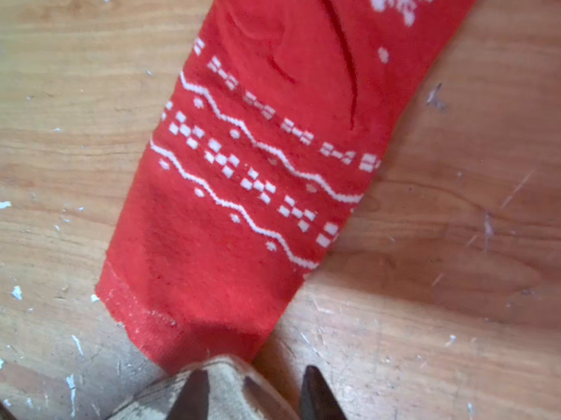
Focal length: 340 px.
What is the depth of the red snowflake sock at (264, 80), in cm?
12.2
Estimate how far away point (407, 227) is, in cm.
11.8
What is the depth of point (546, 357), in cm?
10.7
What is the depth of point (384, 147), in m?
0.113
